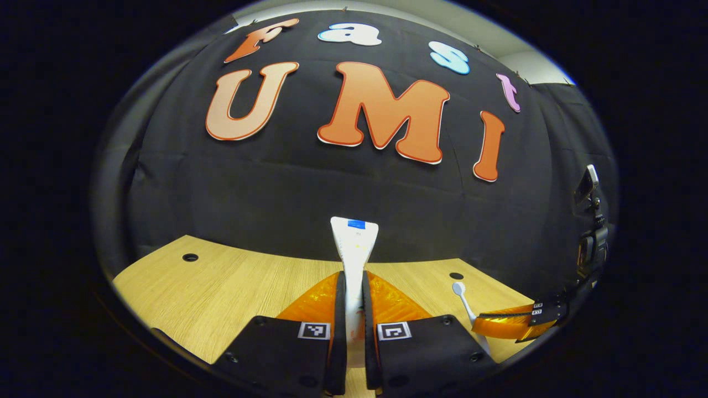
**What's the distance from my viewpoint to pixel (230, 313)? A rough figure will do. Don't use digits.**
Eight inches.

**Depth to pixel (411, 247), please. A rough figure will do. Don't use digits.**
Twenty-two inches.

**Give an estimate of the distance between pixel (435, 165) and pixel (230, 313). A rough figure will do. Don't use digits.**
Twenty-seven inches.

